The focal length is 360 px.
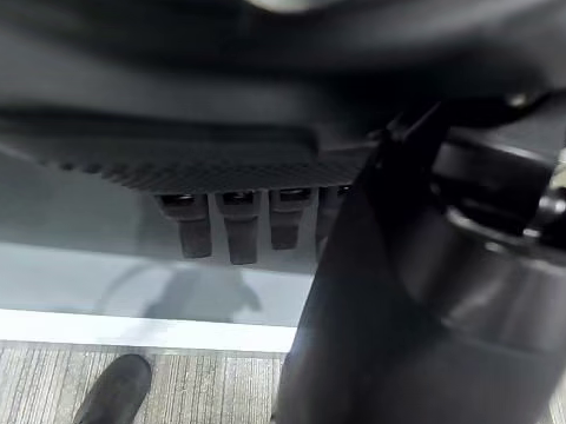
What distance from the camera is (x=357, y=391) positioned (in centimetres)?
6.1

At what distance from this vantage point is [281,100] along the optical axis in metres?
0.058

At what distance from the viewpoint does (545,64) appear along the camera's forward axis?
51 millimetres

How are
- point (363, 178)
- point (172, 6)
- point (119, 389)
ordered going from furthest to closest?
point (119, 389) → point (363, 178) → point (172, 6)

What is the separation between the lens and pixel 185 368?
1.683ft

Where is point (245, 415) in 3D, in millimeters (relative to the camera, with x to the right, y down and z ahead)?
(-54, 295, 512)

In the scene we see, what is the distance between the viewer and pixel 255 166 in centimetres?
7.9

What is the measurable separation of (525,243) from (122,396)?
0.522m

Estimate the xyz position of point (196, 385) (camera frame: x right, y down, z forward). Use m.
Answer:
(-0.126, 0.252, 0.508)

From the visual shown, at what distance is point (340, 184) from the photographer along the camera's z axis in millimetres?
87

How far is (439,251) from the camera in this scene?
2.00 inches

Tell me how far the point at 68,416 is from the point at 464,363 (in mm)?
561

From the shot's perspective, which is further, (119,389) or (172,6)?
(119,389)

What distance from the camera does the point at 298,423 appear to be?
76 millimetres

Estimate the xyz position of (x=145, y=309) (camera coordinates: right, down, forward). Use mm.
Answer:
(-176, 125, 449)

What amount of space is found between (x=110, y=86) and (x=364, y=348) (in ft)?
0.193

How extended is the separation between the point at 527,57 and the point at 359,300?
0.043m

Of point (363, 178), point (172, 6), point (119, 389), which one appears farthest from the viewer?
point (119, 389)

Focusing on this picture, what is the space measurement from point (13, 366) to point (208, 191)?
0.534 m

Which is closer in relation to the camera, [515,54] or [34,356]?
[515,54]

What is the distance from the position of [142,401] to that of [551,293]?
546mm

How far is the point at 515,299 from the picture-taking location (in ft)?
0.155
